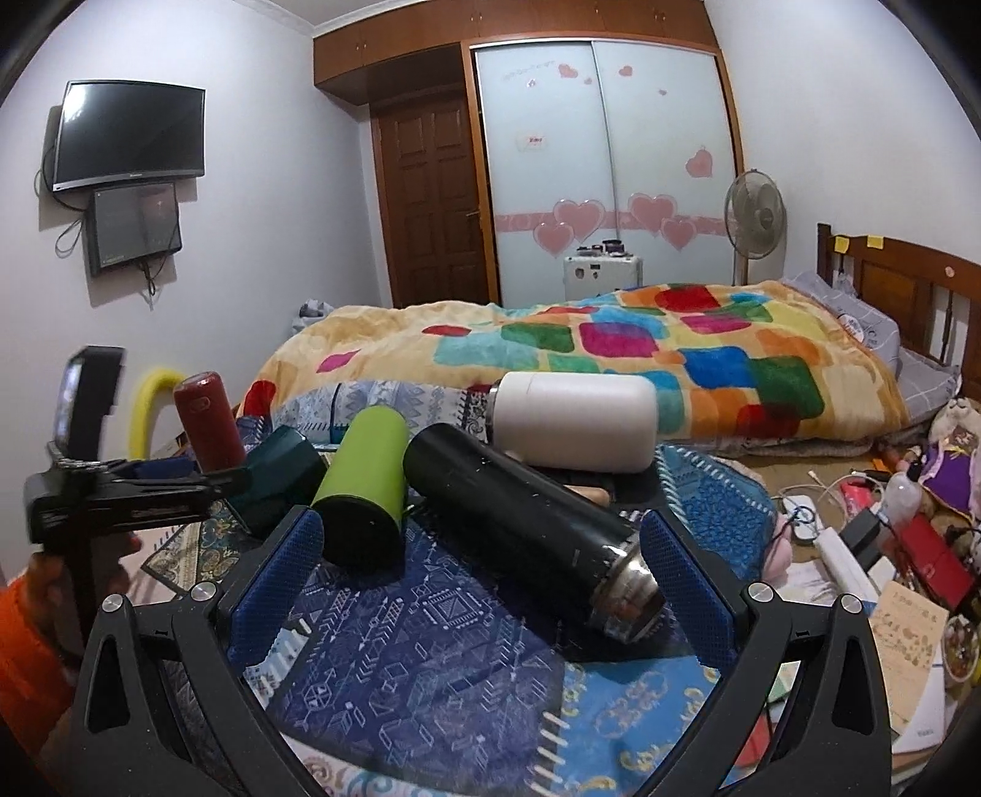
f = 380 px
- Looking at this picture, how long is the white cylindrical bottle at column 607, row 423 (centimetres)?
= 13.3
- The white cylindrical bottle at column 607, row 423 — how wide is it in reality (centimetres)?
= 7.6
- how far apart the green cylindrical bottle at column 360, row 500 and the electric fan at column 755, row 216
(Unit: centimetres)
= 179.6
